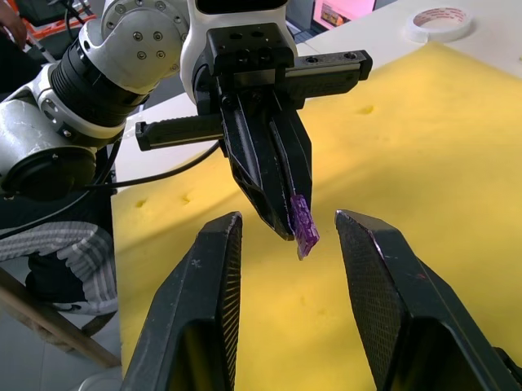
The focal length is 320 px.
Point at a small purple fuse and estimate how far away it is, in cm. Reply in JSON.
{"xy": [305, 230], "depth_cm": 10.5}
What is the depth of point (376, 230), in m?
0.077
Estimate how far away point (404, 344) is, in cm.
6.1
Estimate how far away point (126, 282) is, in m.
0.314
